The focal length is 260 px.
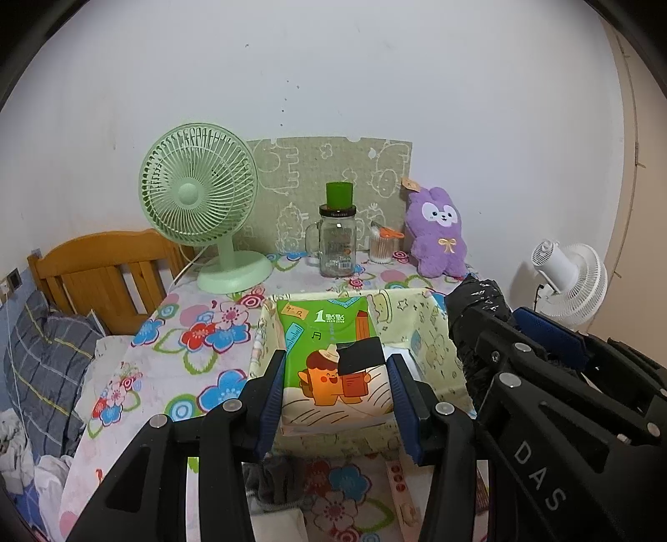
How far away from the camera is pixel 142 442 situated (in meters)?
0.050

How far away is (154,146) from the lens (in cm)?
27.9

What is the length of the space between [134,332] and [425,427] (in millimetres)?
949

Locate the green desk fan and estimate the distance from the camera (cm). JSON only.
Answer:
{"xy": [198, 196], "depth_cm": 32.9}

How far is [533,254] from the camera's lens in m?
0.593

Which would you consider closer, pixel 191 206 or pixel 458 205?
pixel 191 206

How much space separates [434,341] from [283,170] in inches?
18.98

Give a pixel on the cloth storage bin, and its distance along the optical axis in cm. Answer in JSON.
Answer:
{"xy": [420, 334], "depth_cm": 29.7}

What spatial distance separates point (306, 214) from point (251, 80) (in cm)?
36.0

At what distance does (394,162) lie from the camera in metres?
0.538

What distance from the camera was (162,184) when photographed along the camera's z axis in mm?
308

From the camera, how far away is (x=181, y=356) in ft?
1.059

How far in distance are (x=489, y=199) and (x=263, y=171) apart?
0.595m

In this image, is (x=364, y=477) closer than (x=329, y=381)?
No

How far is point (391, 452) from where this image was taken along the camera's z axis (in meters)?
0.218

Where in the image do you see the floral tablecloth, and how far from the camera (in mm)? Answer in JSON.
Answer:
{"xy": [175, 346], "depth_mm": 339}

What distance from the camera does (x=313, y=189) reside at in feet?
1.844

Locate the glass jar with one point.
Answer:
(337, 242)

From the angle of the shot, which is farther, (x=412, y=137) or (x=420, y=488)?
(x=412, y=137)

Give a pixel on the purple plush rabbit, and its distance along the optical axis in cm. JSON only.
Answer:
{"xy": [437, 234], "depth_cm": 50.6}

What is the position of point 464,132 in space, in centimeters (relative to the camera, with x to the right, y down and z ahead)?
(32.1, -39.7, 49.3)

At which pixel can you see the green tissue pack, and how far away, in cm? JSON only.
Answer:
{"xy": [334, 355], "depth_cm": 11.8}

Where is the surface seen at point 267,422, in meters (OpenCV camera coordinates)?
(-0.023, 0.044, 0.076)
